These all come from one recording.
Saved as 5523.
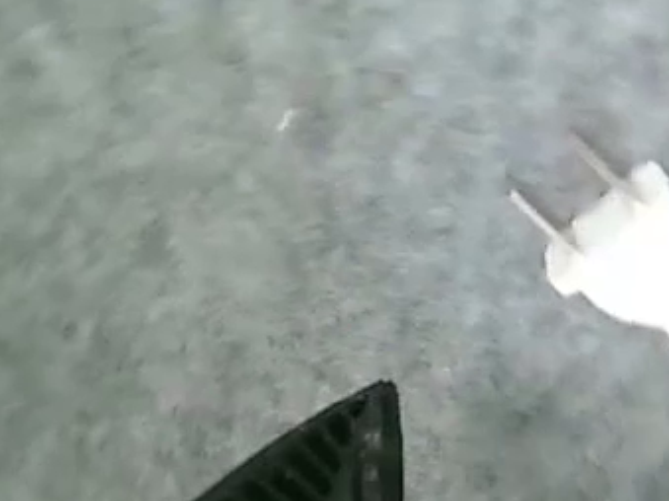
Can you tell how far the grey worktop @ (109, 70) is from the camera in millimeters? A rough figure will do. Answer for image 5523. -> Roughly 146 mm
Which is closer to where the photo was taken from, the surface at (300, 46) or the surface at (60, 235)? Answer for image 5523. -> The surface at (300, 46)
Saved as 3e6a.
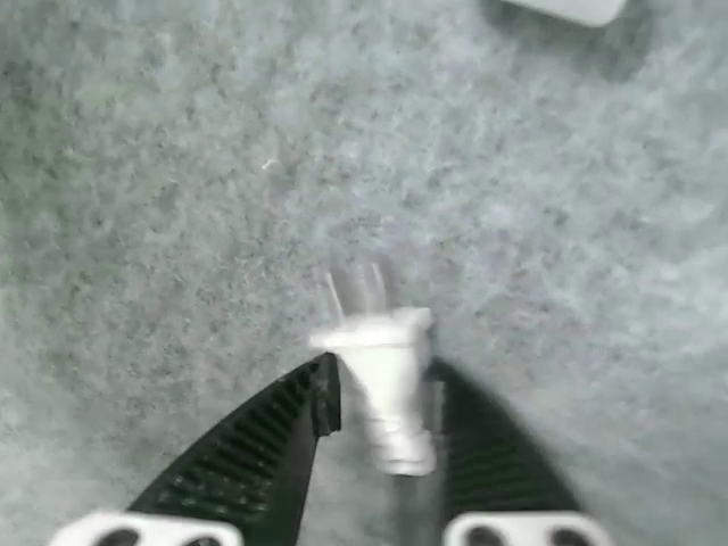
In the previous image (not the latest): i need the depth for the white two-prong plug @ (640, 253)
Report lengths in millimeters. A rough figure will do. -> Roughly 145 mm
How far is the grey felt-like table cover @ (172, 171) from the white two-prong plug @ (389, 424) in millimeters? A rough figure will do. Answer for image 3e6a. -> Roughly 84 mm
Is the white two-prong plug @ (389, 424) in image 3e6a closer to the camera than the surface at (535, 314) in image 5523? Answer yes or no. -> Yes
